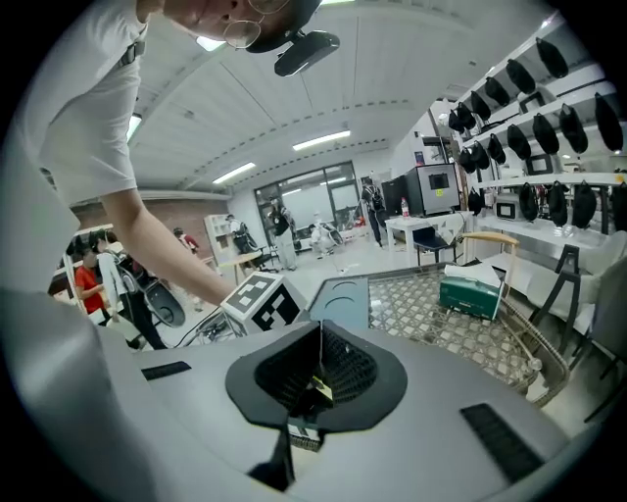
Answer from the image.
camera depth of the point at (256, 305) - 0.134 meters.
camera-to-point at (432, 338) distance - 0.267 meters.
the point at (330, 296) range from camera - 0.441 meters.
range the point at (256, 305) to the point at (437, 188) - 1.603 meters.
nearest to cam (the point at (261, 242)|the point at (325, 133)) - The point at (325, 133).
